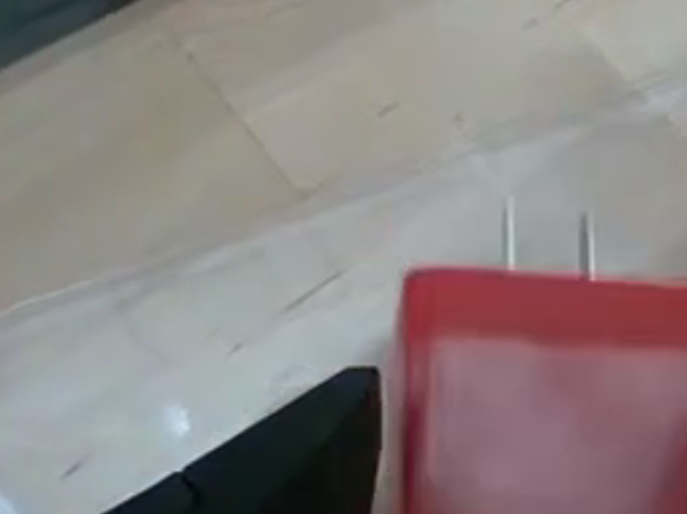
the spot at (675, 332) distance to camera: 11 centimetres
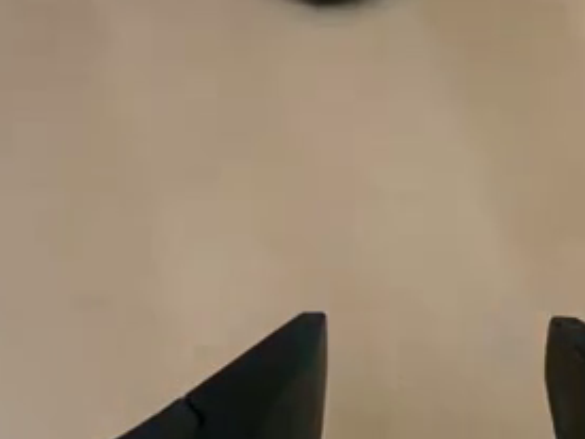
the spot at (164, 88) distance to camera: 22 centimetres
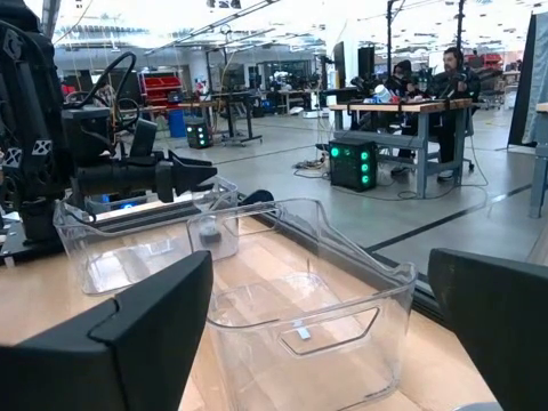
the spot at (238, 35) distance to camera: 509 centimetres
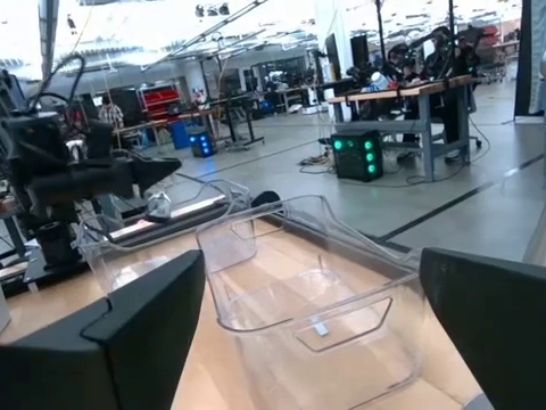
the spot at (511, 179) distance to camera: 290 centimetres
